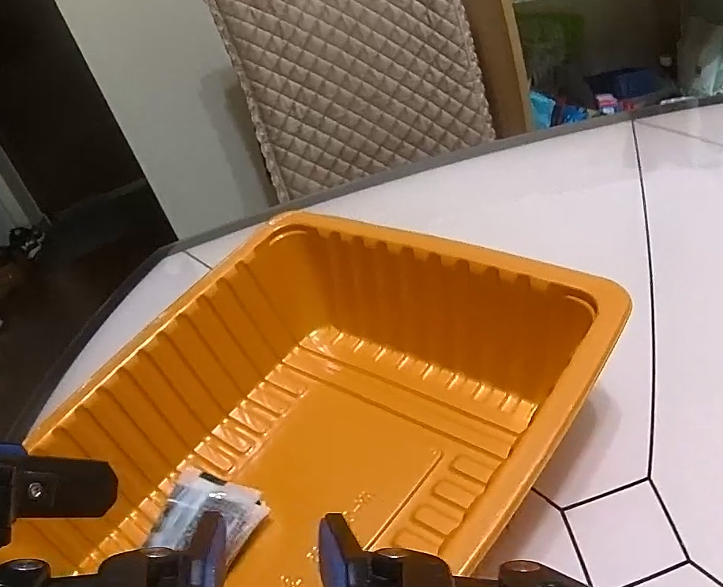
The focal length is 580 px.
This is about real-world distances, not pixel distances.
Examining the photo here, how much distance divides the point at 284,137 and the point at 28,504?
38.27 inches

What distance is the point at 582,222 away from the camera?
395mm

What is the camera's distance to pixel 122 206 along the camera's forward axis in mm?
2669

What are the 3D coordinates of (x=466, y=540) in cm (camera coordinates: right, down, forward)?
(3.3, 7.3, 16.5)

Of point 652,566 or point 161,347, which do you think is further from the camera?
point 161,347

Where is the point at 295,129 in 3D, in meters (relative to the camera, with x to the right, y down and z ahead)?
(-0.111, -0.298, 1.037)

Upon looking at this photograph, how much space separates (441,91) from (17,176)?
248.2 centimetres

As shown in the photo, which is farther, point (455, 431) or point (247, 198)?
point (247, 198)

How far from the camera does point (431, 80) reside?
1022 mm

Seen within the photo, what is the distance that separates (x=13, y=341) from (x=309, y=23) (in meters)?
1.764

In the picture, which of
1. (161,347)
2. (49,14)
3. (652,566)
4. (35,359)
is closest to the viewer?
(652,566)

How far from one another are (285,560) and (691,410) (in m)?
0.209

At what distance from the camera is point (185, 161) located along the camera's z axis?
130.7 centimetres

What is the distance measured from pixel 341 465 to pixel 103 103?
2.702 meters

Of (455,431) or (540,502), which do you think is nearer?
(540,502)

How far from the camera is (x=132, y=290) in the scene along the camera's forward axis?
1.569 feet

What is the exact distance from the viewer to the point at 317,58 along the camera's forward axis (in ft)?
3.228

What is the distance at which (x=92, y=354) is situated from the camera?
0.420 metres

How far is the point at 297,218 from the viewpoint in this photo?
0.345m

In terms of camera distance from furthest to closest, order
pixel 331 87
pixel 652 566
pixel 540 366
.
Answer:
pixel 331 87 > pixel 540 366 > pixel 652 566

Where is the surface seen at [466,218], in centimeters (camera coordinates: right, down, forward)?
(7.8, -5.6, 43.1)

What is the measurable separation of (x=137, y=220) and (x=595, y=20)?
2038 mm

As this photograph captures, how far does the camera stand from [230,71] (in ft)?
3.927
